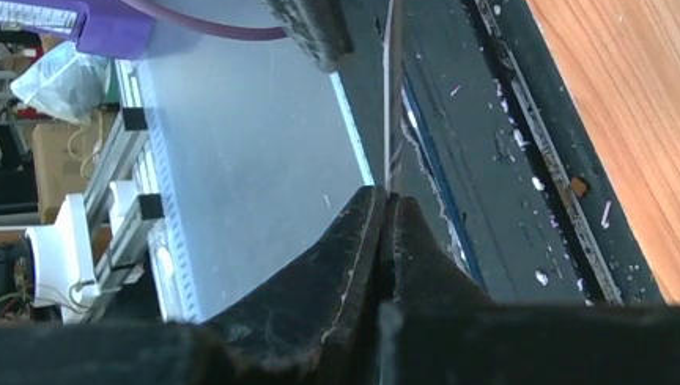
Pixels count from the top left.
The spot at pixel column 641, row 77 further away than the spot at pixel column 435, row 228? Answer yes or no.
No.
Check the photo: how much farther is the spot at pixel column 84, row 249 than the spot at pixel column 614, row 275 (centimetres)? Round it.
67 centimetres.
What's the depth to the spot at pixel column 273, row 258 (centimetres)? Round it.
55 centimetres.
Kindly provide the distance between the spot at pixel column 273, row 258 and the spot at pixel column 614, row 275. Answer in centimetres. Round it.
31 centimetres.
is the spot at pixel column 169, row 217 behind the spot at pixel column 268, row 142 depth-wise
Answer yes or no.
Yes.
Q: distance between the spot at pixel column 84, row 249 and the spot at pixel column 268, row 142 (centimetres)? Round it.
51 centimetres.
